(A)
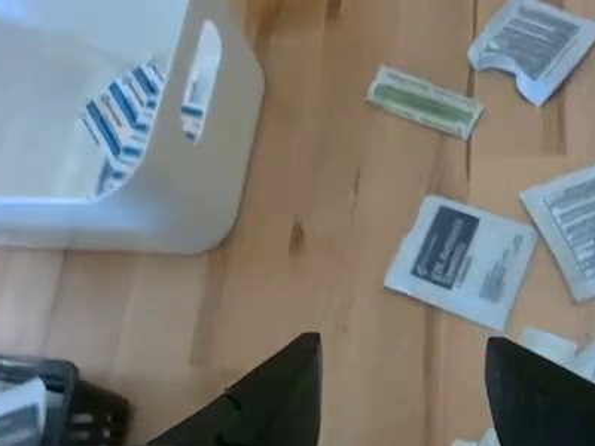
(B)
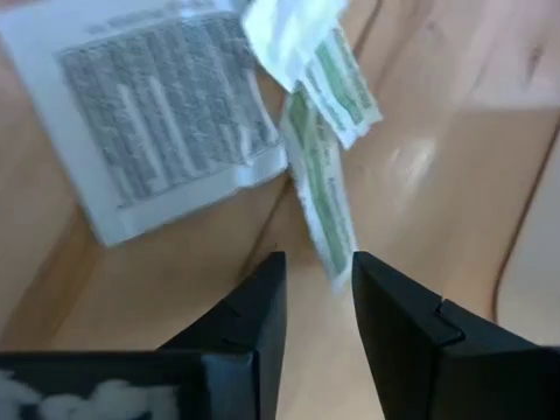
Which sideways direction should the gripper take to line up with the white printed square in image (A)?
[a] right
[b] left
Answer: [a]
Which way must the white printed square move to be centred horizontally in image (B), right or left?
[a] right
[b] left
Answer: [a]
